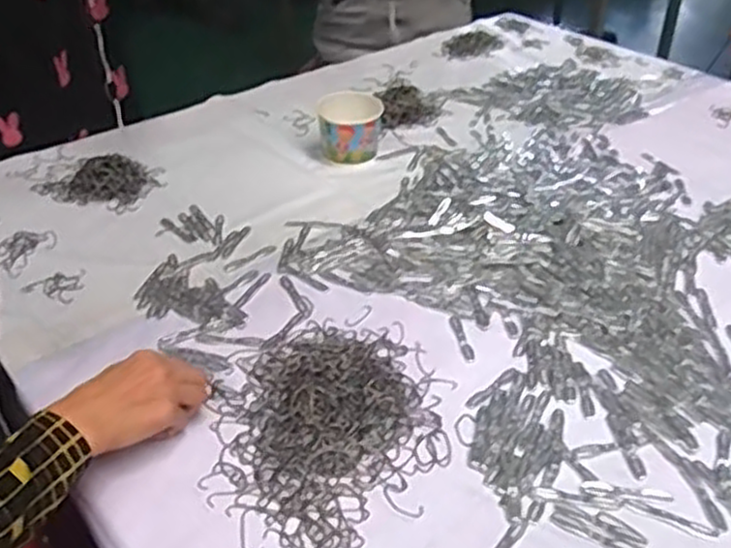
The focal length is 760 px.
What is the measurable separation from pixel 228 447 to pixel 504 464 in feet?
0.761

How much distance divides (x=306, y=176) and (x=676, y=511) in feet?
2.097

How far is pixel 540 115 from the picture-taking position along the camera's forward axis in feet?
3.903

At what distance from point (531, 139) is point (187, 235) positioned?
1.731ft

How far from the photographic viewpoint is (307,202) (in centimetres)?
99.0

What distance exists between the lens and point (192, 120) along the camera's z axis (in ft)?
3.895

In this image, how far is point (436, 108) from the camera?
120.9cm

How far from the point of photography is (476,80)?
131.5cm

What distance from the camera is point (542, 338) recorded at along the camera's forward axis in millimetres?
761

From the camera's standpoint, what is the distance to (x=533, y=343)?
2.481 feet

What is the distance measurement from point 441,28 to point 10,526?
1286mm

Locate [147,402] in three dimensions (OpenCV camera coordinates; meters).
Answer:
(-0.172, 0.102, 0.603)

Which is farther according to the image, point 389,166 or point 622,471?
point 389,166

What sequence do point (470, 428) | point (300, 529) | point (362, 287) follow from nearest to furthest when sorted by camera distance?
point (300, 529)
point (470, 428)
point (362, 287)

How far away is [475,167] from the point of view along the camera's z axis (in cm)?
104.8

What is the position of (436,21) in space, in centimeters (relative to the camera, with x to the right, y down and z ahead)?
(14.3, -51.1, 154.1)

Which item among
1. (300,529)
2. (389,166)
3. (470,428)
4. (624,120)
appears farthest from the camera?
(624,120)

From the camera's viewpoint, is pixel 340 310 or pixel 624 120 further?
pixel 624 120

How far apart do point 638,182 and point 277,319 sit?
0.531 m

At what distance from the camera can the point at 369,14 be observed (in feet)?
5.213

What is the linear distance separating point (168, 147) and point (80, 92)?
152mm

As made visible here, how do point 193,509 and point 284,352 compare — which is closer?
point 193,509

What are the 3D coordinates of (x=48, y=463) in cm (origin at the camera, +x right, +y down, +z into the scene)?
(-22.4, 13.4, 53.9)
